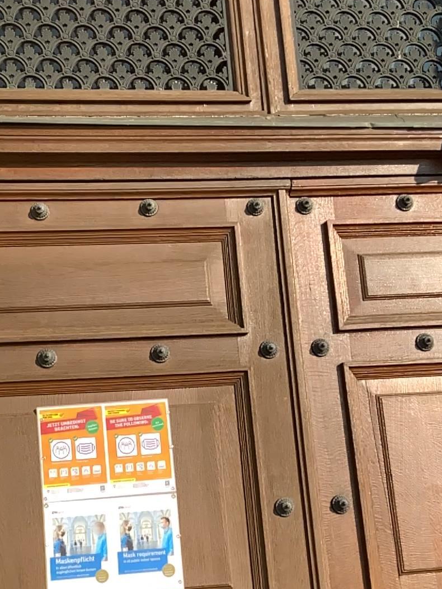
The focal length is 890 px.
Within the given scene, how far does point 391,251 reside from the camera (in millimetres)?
3158

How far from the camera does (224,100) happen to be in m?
3.14

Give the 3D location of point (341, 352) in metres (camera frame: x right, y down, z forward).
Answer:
(0.40, 0.19, 3.02)

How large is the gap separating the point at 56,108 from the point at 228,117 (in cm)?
58

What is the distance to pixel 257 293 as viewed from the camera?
9.83 ft

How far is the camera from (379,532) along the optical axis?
288cm

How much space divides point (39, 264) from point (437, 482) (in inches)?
59.0

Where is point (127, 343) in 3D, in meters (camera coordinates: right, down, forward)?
(-0.30, 0.16, 2.87)

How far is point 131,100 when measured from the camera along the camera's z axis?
3044 millimetres

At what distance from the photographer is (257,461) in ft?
9.35

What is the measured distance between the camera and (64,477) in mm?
2714

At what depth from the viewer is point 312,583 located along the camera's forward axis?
9.12 feet

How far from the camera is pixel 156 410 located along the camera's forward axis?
2831 millimetres

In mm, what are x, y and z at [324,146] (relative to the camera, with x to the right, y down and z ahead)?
(352, -503, 3133)
